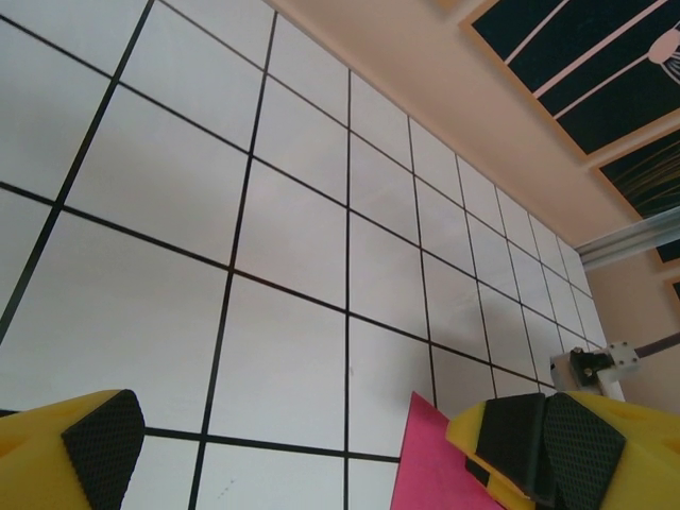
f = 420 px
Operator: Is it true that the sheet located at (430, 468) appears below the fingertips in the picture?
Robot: Yes.
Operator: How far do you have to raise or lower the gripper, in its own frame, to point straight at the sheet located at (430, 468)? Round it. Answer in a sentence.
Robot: Nudge it 8 inches down.
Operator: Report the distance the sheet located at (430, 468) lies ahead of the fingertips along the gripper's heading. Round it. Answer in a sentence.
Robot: That'd be 6 inches.
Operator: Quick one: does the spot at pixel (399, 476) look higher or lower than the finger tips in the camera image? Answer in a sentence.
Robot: The spot at pixel (399, 476) is lower in the camera image.
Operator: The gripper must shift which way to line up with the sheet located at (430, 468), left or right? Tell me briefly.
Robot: Easy: right.
